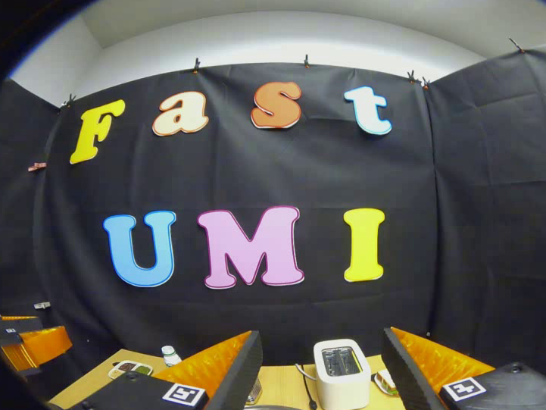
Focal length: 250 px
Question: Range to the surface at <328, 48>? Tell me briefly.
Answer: Depth: 121.3 cm.

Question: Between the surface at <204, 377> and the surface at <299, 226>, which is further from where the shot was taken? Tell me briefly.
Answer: The surface at <299, 226>.

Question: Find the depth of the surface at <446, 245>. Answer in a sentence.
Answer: The surface at <446, 245> sits about 81.0 cm away.

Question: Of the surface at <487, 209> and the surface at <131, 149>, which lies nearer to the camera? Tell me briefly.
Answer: Looks like the surface at <487, 209>.

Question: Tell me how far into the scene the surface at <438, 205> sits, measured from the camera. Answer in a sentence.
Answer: The surface at <438, 205> sits about 89.6 cm away.

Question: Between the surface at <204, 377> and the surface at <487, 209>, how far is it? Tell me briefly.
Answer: Close to 100.8 cm.

